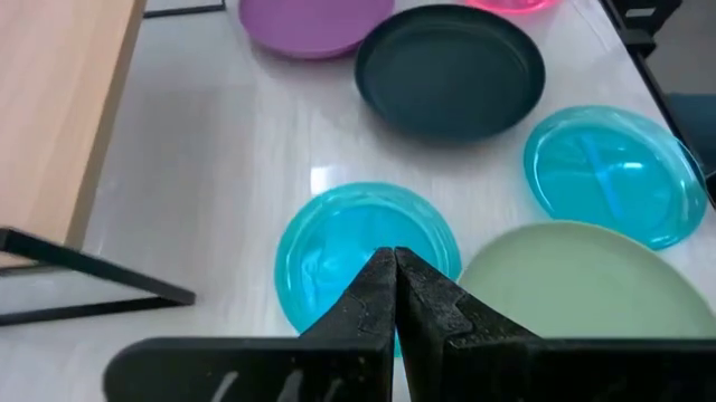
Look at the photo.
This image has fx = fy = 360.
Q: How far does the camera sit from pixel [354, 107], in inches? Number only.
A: 15.2
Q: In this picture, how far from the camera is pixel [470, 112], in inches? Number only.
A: 14.5
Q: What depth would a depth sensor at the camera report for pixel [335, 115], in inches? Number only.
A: 15.1
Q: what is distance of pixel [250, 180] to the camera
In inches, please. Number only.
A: 13.8
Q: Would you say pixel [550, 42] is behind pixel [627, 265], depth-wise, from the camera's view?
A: Yes.
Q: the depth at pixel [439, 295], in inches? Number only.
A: 2.9
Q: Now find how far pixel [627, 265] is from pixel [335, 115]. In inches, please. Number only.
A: 11.5
